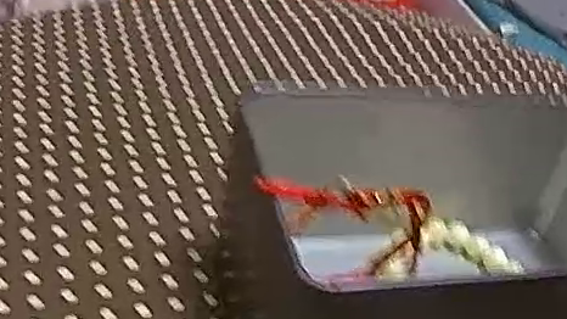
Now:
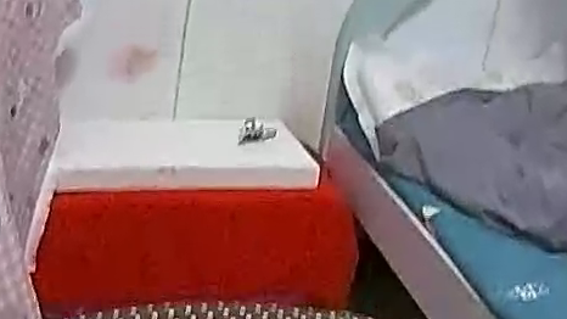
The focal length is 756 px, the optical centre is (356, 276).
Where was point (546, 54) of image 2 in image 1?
out of view
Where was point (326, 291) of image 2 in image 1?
hidden
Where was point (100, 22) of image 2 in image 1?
out of view
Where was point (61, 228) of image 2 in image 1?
hidden
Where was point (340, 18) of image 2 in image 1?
out of view
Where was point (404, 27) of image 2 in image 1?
out of view
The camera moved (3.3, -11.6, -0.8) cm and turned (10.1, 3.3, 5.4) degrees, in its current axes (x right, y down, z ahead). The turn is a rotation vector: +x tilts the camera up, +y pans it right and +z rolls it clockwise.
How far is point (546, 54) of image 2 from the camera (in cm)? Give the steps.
Same point in image 1: out of view, so can't triangulate
Estimated depth: about 195.0 cm
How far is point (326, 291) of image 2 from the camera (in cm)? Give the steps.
Same point in image 1: hidden, so can't triangulate
Estimated depth: about 170.2 cm
